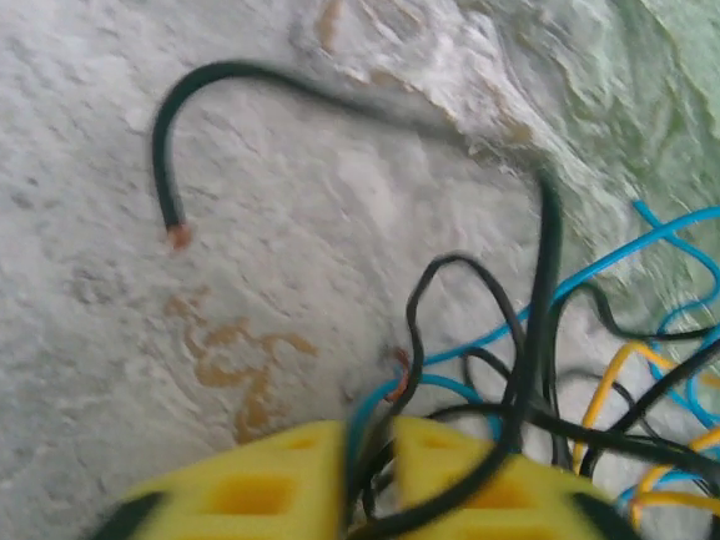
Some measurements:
For the log: distance between point (337, 235) and point (0, 414)?
Options: 9 cm | 6 cm
-> 6 cm
Compute the depth of point (191, 326) in camera coordinates.
Options: 2 cm | 4 cm | 8 cm
-> 8 cm
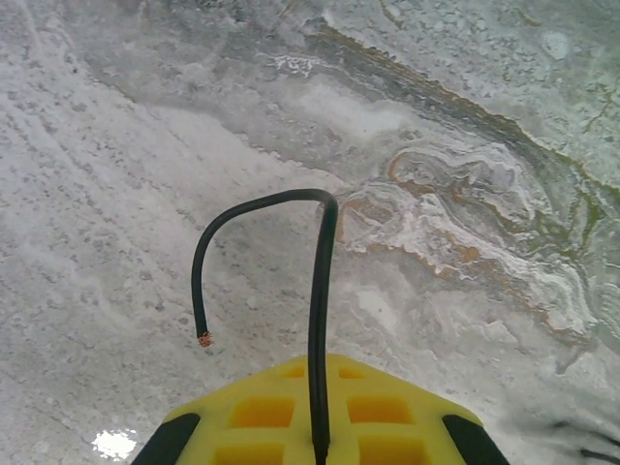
For the log: distance between point (466, 58) and point (342, 360)?
Options: 11 cm | 5 cm
-> 11 cm
Compute the depth of point (423, 263) in camera coordinates.
Options: 7 cm | 13 cm
-> 13 cm
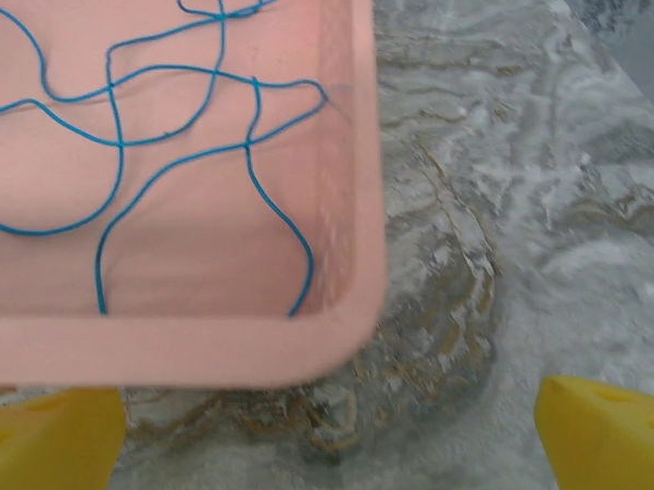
For the log: distance between point (145, 86) and point (432, 168)?
Options: 4 cm | 2 cm | 14 cm | 8 cm
-> 14 cm
Compute the depth of point (432, 168) in camera coordinates.
Options: 11 cm | 20 cm | 34 cm | 6 cm
-> 20 cm
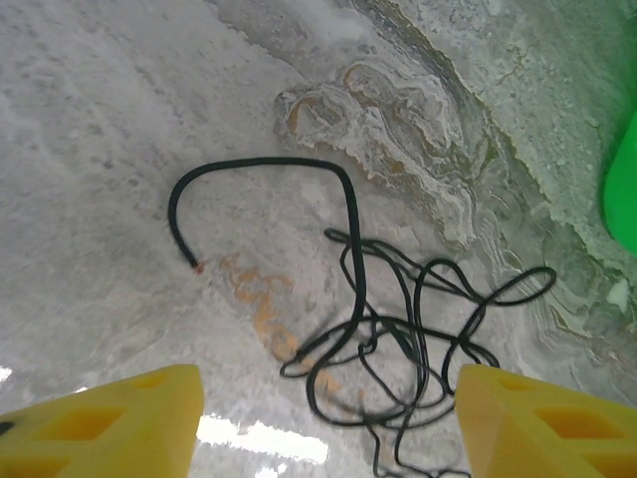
For the log: distance between point (111, 233) and point (239, 82)?
Options: 13 cm | 6 cm
-> 6 cm
Compute the depth of point (383, 277) in camera coordinates.
Options: 16 cm | 9 cm
-> 16 cm
